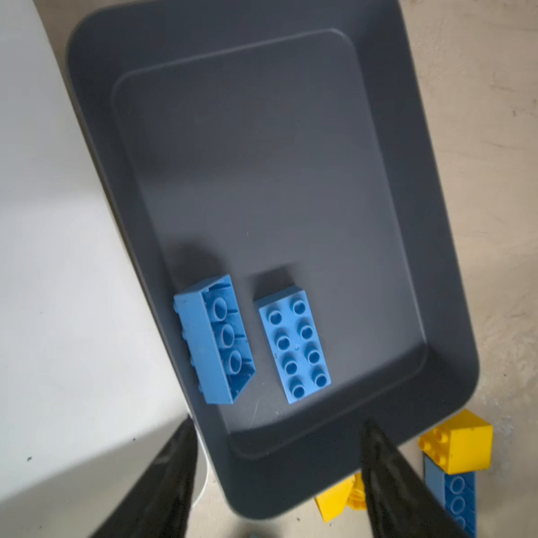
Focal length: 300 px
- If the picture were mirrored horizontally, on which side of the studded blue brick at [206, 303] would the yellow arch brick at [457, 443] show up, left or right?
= left
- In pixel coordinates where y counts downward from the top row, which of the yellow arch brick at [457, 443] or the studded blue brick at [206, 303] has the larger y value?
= the yellow arch brick
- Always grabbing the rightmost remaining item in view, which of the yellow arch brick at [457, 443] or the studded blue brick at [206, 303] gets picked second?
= the studded blue brick
